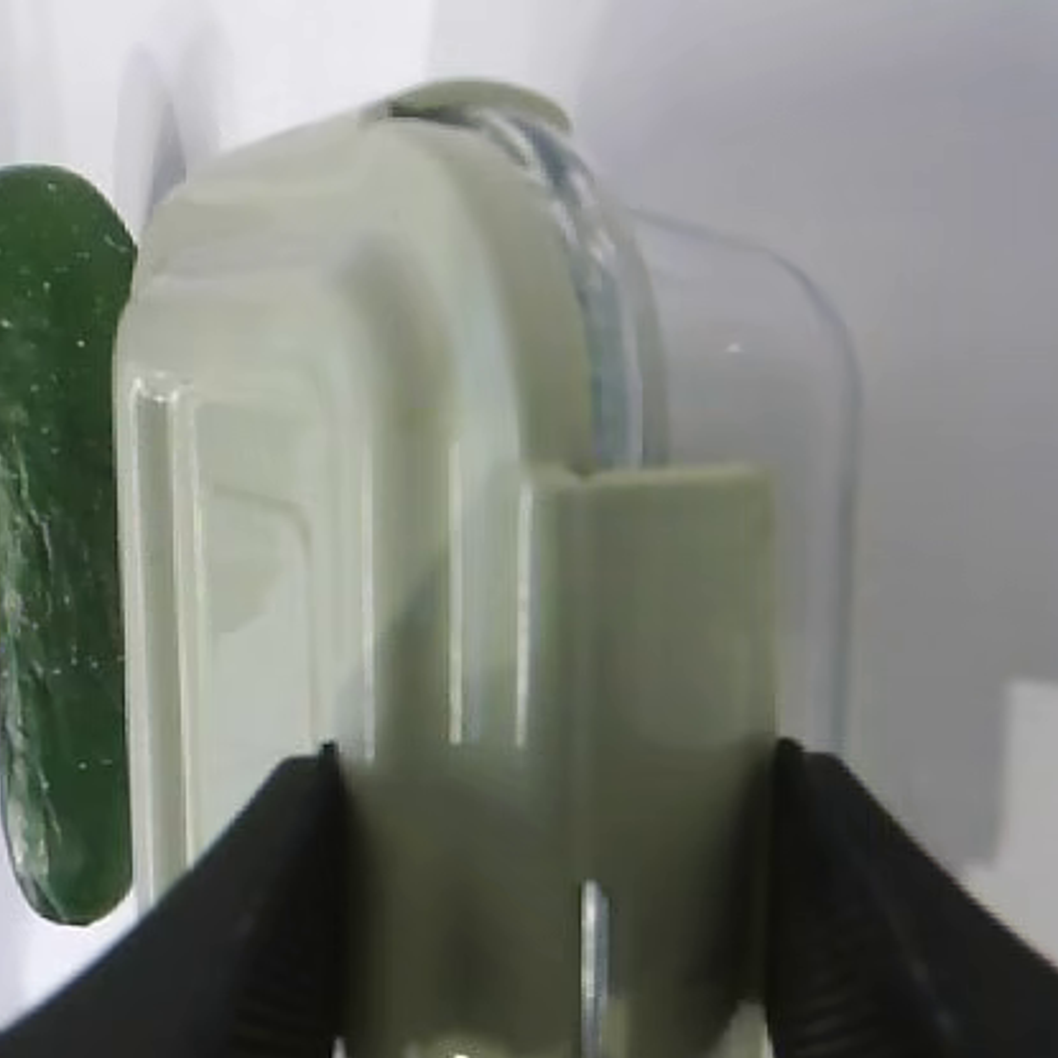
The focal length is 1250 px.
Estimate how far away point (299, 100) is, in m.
0.232
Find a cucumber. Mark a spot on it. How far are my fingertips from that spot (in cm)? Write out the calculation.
Where the fingertips would meet: at (554, 828), depth ≈ 12.1 cm
Cucumber: at (42, 253), depth ≈ 25.5 cm
Forward = object depth - fingertip depth = 25.5 - 12.1 = 13.4 cm
Right of the fingertips ≈ -10.5 cm
Down from the fingertips ≈ -8.9 cm
Straight-line distance = sqrt(forward^2 + right^2 + down^2) = sqrt(13.4^2 + (-10.5)^2 + (-8.9)^2) = 19.2 cm
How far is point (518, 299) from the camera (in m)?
0.091
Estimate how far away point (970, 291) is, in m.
0.136
